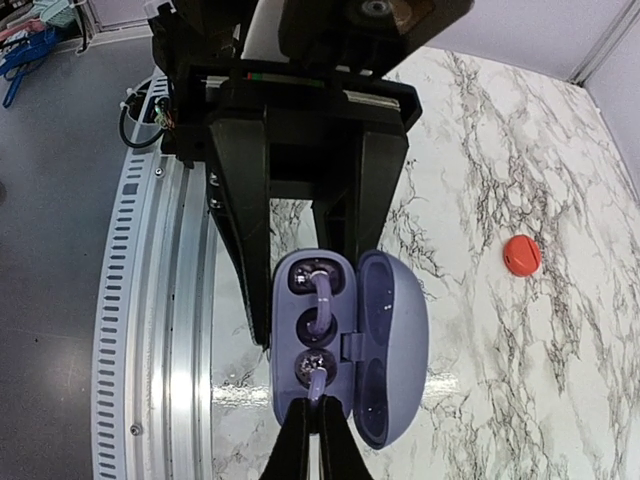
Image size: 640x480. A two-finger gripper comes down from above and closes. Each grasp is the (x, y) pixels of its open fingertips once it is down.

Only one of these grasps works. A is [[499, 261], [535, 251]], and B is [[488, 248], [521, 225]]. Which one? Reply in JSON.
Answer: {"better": "A", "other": "slips"}

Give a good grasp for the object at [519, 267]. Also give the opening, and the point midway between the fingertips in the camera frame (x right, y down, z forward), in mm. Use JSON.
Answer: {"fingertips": [[505, 231], [531, 283]], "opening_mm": 69, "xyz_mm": [244, 23, 357]}

